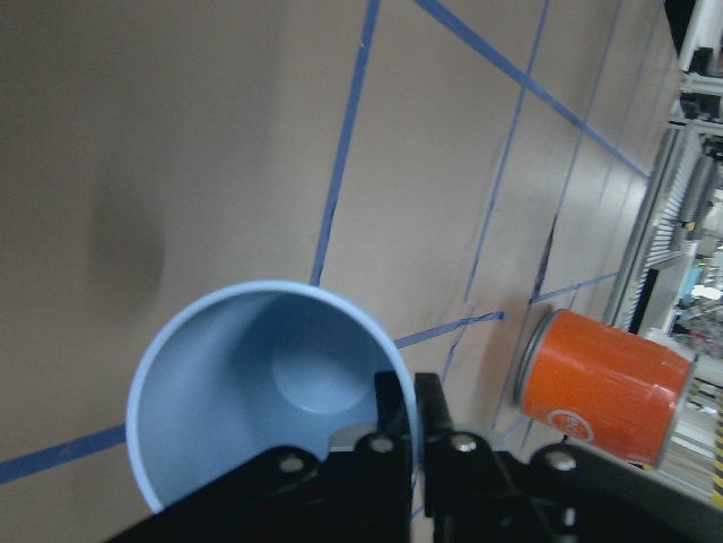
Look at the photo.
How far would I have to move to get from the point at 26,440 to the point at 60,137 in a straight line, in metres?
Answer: Estimated: 0.116 m.
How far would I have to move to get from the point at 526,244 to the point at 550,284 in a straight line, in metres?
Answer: Estimated: 0.185 m.
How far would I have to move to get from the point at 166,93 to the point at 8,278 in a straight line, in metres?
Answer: Estimated: 0.086 m.
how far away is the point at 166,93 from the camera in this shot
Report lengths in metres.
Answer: Maybe 0.200 m.
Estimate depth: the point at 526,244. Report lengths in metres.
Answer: Estimated at 0.629 m.
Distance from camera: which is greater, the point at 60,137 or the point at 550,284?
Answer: I think the point at 550,284.
